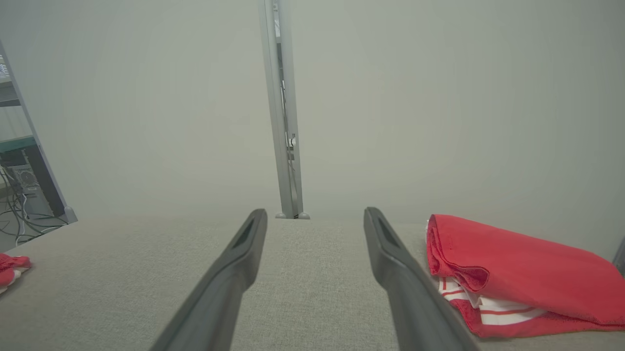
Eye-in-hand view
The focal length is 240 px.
Q: If I'm looking through this camera, how far away is the surface at column 235, row 170? Tell me briefly.
A: 30.5in or so.
Q: Is the surface at column 137, row 20 less than 10in out from the lens?
A: no
Q: 27in: is the surface at column 114, row 273 farther than that from the camera?
A: no
